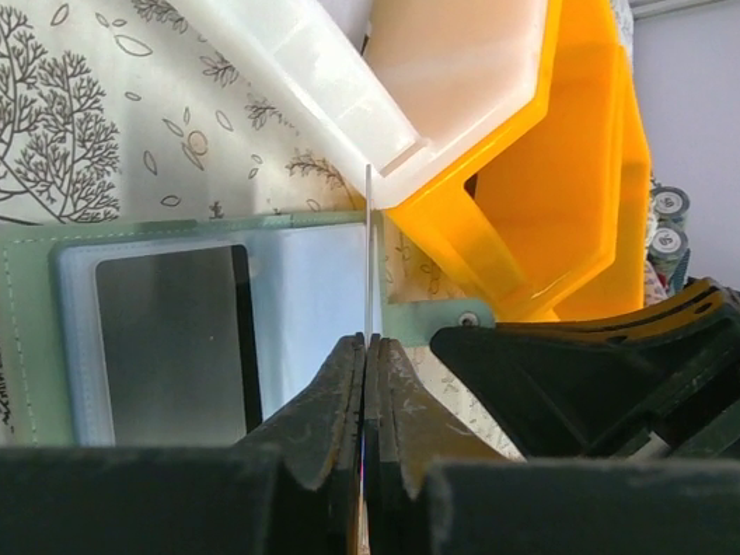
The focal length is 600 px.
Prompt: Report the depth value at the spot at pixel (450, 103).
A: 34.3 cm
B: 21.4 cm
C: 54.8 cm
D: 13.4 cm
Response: B

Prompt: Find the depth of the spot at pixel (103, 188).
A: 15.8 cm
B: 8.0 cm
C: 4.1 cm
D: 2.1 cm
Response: A

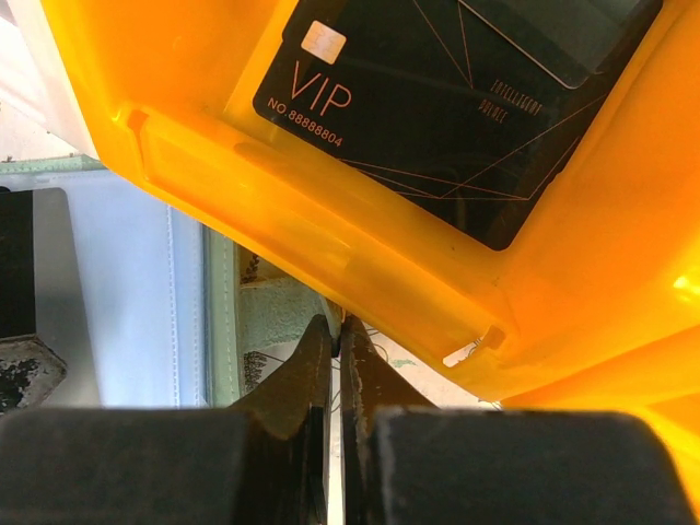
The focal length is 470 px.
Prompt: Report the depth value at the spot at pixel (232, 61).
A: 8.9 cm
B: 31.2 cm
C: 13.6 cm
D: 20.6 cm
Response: C

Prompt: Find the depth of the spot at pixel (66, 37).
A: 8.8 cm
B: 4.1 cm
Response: A

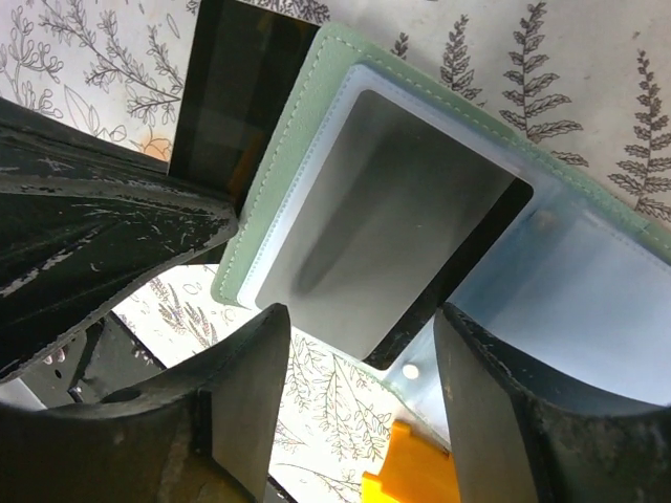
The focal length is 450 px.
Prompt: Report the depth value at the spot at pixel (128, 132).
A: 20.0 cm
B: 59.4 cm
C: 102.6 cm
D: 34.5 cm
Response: A

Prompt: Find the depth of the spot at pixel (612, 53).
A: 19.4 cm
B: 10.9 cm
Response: B

